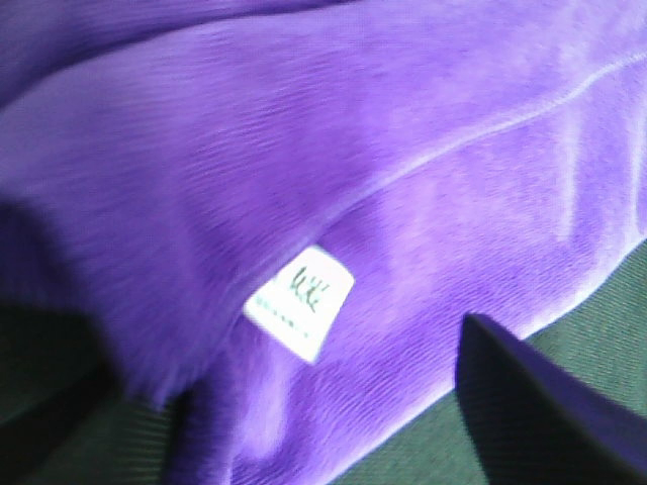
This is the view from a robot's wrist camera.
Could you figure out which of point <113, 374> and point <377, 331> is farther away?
point <377, 331>
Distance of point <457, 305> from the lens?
16.3 cm
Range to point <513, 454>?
9.3 cm
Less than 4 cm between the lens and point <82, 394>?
nope
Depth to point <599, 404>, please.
8.0 cm
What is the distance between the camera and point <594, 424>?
7.3 cm
